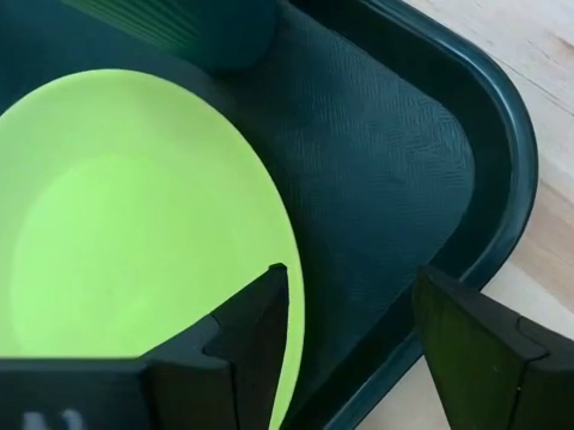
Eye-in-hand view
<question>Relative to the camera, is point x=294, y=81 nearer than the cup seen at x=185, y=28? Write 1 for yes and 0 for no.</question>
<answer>0</answer>
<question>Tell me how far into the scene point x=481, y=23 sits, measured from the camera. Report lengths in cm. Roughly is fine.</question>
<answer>About 18 cm.</answer>
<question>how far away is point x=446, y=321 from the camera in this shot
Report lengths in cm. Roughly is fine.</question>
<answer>About 8 cm.</answer>
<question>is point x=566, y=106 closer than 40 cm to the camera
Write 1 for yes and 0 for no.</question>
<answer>1</answer>
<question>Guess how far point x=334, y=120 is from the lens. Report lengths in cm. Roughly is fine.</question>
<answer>About 20 cm.</answer>
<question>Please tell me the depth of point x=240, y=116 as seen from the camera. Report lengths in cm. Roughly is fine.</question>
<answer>About 22 cm.</answer>
